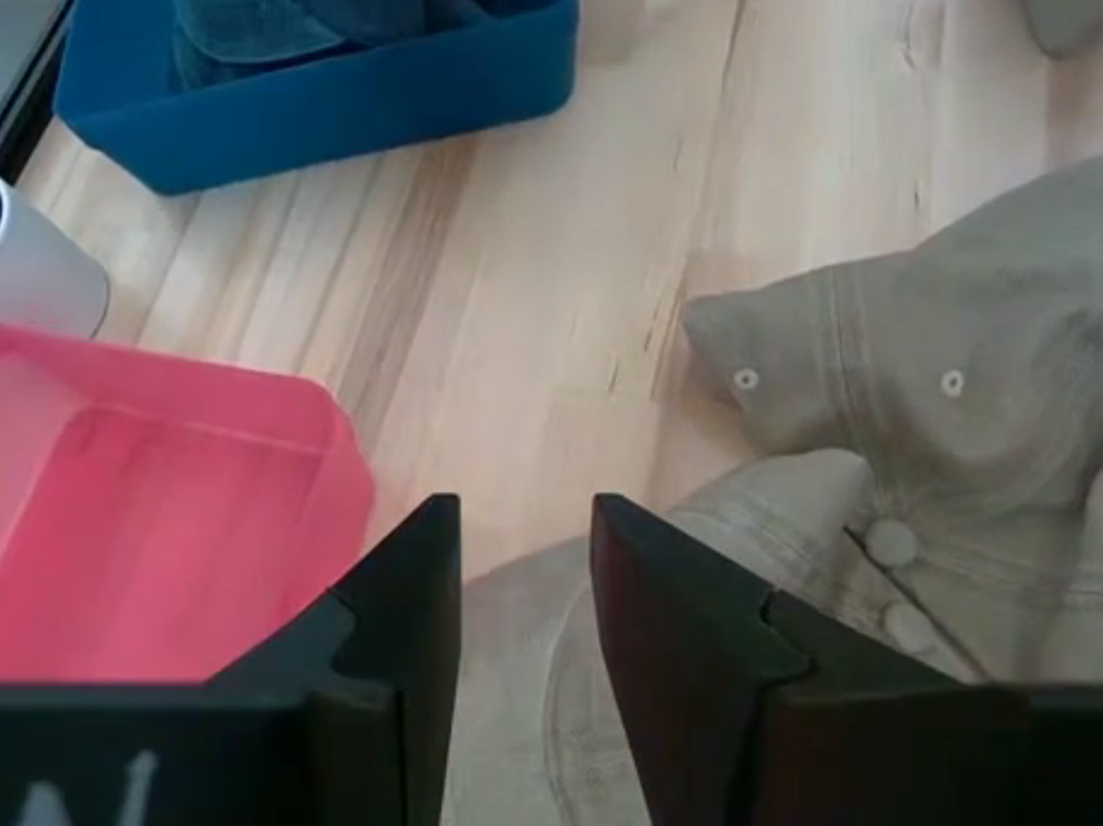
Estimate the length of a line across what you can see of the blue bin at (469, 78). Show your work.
Actual size ≈ 25.3 cm
Edge pixels: (61, 74), (573, 74)
Apparent size = 573 − 61 = 512 px
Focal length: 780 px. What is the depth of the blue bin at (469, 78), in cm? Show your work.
Distance from the camera = focal length × actual size / apparent size = 780 × 25.3 / 512 = 38.5 cm
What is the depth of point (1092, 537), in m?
0.226
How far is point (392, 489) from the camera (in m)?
0.330
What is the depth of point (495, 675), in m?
0.290
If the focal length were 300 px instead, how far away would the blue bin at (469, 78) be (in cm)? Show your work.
Distance from the camera = focal length × actual size / apparent size = 300 × 25.3 / 512 = 14.8 cm
